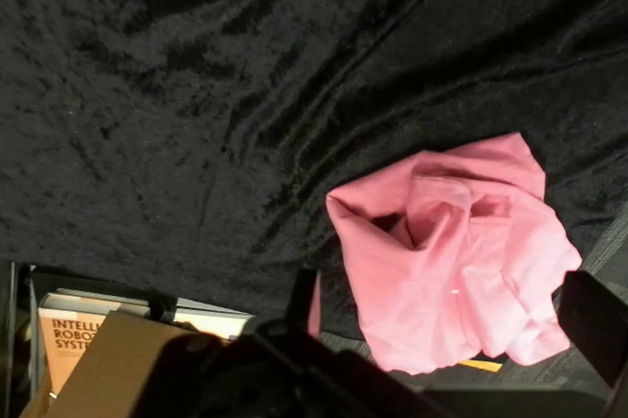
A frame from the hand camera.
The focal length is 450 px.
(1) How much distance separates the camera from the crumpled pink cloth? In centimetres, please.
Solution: ~31.4 cm
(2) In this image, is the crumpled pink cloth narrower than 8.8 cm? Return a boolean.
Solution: False
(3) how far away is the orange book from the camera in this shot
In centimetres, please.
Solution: ~87.7 cm
